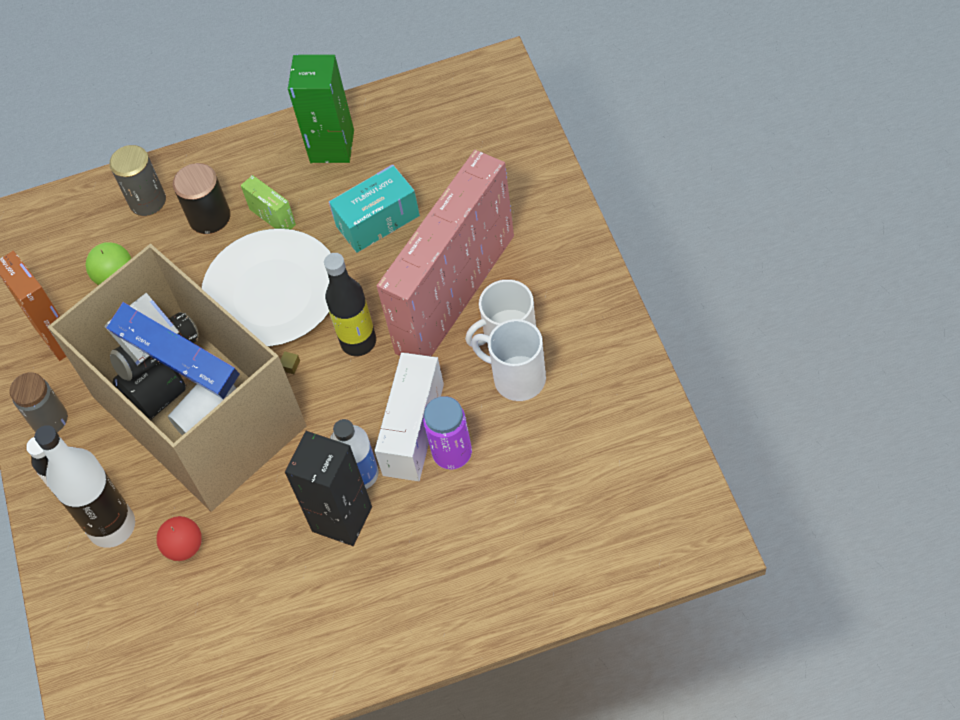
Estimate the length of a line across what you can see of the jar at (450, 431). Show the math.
True span: about 5.8 cm
Edges: (428, 437), (466, 428)
Span in pixels = sqrt((466 - 428)^2 + (437 - 428)^2) = 39 px
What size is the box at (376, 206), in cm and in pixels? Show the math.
True span: about 14.0 cm
Edges: (338, 229), (410, 187)
Span in pixels = sqrt((410 - 338)^2 + (229 - 187)^2) = 83 px
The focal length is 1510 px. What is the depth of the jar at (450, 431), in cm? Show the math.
Depth = focal length * true span / span in pixels = 1510 * 5.8 / 39 = 224.6 cm
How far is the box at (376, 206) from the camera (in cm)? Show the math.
Depth = focal length * true span / span in pixels = 1510 * 14.0 / 83 = 254.7 cm
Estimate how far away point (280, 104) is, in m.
3.576
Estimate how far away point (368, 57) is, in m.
3.625
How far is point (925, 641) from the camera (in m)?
2.785
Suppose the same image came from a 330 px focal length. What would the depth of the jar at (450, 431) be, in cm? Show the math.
Depth = focal length * true span / span in pixels = 330 * 5.8 / 39 = 49.1 cm
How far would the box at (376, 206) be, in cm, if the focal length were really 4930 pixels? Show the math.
Depth = focal length * true span / span in pixels = 4930 * 14.0 / 83 = 831.6 cm
